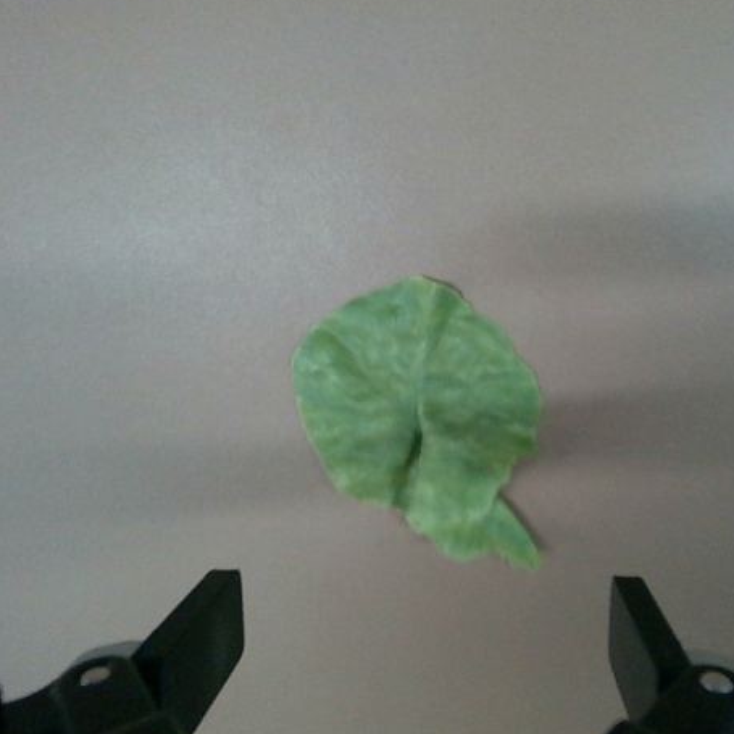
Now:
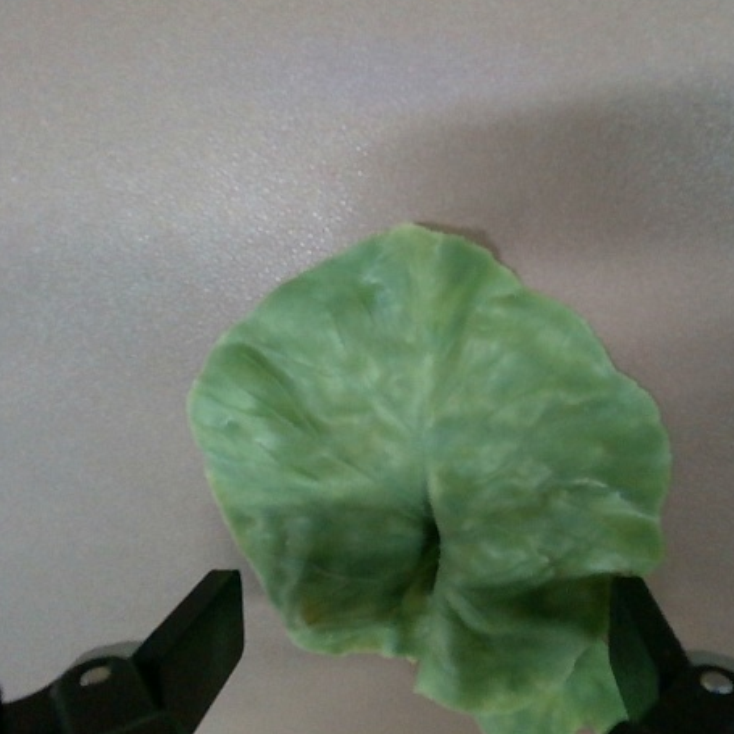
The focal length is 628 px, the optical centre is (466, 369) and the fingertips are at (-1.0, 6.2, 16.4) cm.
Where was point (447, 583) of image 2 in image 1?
[423, 457]
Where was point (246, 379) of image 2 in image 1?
[326, 348]
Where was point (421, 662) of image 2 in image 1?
[406, 501]
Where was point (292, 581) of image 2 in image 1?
[339, 459]
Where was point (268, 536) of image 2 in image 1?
[327, 434]
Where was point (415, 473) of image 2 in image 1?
[411, 401]
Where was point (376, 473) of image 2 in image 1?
[391, 400]
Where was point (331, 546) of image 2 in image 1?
[363, 439]
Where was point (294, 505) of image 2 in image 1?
[345, 415]
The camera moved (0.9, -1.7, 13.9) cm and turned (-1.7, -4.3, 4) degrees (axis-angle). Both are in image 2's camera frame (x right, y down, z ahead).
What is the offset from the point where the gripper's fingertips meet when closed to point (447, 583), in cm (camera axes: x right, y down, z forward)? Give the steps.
Same point in image 1: (423, 457)
Lens distortion: small
Corrected for the turn = (423, 457) rotated by (1.7, 4.3, -4) degrees = (476, 439)
Parallax in y = 439 - 583 = -144 px
Pixels from centre = 439 - 369 = 70 px
Depth = (focal length * move down - pixels from centre * move ahead) / parallax = (628 * (-1.7) - 70 * 13.9) / (-144) = (-1067.6 - 973) / (-144) = -2040.6 / (-144) = 14.2 cm
Right of the camera = (x - centre x) * depth / focal length = (447 - 466) * 14.2 / 628 = -0.4 cm
Down from the camera = (y - centre y) * depth / focal length = (583 - 369) * 14.2 / 628 = 4.8 cm
From the fingertips = (right, down, depth) - fingertips = (-0.4, 4.8, 14.2) - (-1.0, 6.2, 16.4) = (0.6, -1.4, -2.2) cm
Would the fingertips close on that exact spot? maybe
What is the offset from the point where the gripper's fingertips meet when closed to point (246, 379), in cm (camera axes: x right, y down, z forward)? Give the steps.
Same point in image 1: (326, 348)
Lens distortion: small
Corrected for the turn = (326, 348) rotated by (1.7, 4.3, -4) degrees = (373, 338)
Parallax in x = 373 - 246 = 127 px
Pixels from centre = 373 - 466 = -93 px
Depth = (focal length * move right - pixels from centre * move ahead) / parallax = (628 * 0.9 - (-93) * 13.9) / 127 = (565.2 - (-1292.7)) / 127 = 1857.9 / 127 = 14.6 cm
Right of the camera = (x - centre x) * depth / focal length = (246 - 466) * 14.6 / 628 = -5.1 cm
Down from the camera = (y - centre y) * depth / focal length = (379 - 369) * 14.6 / 628 = 0.2 cm
From the fingertips = (right, down, depth) - fingertips = (-5.1, 0.2, 14.6) - (-1.0, 6.2, 16.4) = (-4.1, -6.0, -1.8) cm
Would the fingertips close on that exact spot? no
